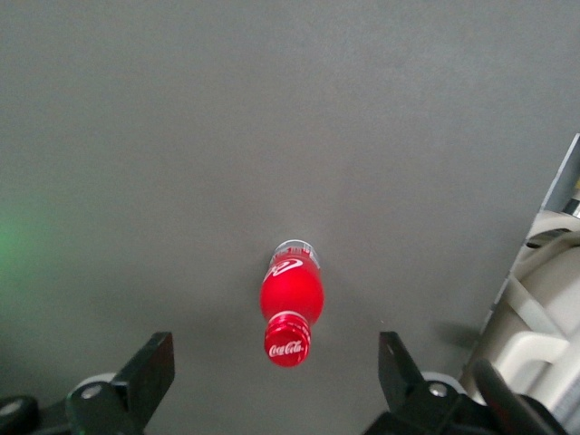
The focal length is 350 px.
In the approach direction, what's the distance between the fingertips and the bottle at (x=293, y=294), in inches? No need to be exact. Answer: Still 4 inches.
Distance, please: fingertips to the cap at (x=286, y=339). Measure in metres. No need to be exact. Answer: About 0.05 metres.
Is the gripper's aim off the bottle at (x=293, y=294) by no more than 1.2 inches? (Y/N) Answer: Y
